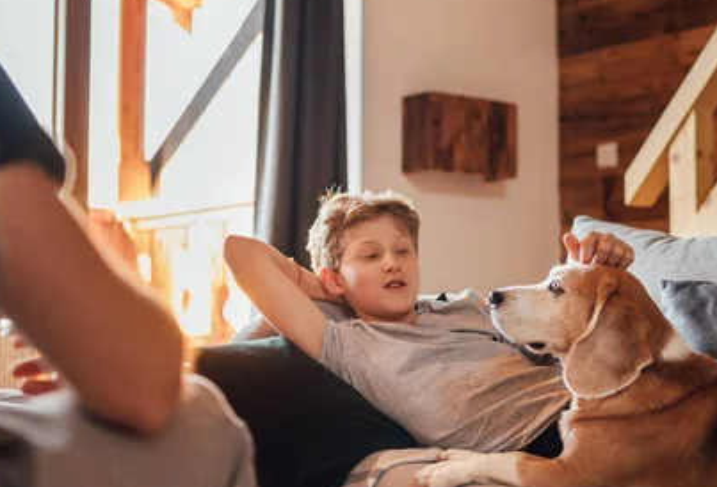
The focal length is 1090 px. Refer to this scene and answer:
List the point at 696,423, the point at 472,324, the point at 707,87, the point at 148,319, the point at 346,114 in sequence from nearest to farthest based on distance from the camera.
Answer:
1. the point at 148,319
2. the point at 696,423
3. the point at 472,324
4. the point at 707,87
5. the point at 346,114

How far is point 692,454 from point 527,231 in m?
3.21

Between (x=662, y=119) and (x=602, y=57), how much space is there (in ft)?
4.46

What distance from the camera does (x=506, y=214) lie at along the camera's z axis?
471cm

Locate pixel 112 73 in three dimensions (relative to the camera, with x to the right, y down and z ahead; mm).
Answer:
(-1183, -819, 5219)

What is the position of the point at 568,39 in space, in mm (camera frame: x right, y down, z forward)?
(943, -915, 4887)

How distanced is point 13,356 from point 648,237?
160cm

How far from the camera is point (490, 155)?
4482mm

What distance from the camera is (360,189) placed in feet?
14.0

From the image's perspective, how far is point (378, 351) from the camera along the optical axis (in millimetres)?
2019

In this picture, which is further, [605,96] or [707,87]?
[605,96]

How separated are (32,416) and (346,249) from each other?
1.49 meters

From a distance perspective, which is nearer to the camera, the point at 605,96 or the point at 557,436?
the point at 557,436

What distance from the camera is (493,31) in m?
4.70

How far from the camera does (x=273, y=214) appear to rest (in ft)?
12.8

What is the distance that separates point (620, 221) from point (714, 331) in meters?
2.45

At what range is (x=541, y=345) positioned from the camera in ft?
6.16

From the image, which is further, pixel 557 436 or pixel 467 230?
pixel 467 230

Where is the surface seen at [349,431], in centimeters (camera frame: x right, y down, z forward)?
(-2, 33, 193)

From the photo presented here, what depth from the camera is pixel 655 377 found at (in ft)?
5.60

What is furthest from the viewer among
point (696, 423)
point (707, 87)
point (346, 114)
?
point (346, 114)

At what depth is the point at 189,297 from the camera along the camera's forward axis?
516 centimetres

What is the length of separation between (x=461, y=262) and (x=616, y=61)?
43.4 inches
